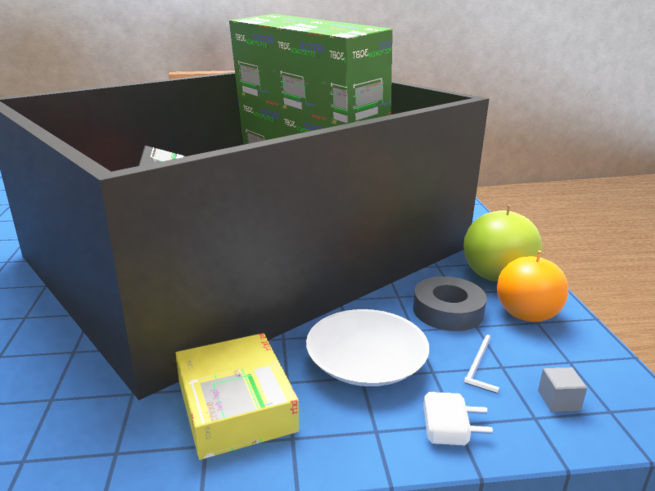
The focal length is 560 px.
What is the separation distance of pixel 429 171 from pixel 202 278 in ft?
0.836

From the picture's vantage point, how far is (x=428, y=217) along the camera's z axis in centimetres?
57.1

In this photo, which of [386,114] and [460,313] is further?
[386,114]

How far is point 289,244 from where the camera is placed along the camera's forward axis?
0.454 m

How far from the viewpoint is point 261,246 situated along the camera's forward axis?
0.435m

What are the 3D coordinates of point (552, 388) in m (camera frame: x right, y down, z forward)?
(0.161, 0.102, 0.397)

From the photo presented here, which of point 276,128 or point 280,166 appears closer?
point 280,166

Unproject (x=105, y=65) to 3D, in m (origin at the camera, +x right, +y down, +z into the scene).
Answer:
(-1.036, -0.842, 2.593)

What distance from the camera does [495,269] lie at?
0.540m

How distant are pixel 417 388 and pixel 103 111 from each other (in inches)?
17.36

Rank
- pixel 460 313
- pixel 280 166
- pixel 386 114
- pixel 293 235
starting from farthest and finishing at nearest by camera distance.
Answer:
pixel 386 114
pixel 460 313
pixel 293 235
pixel 280 166

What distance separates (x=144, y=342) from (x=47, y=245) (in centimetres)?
17.4

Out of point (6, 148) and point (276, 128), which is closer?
point (6, 148)

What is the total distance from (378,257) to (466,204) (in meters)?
0.137

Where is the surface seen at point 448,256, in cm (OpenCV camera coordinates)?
(13.5, 1.2, 62.2)

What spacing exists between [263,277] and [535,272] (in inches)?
9.23

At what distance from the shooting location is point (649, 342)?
1930mm

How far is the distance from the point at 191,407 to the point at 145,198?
0.454 ft

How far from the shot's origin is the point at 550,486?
0.357 metres

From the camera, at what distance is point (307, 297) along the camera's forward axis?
49.1cm

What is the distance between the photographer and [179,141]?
67.5 centimetres

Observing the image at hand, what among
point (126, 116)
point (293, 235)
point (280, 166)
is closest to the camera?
point (280, 166)

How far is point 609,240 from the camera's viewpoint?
105.15 inches
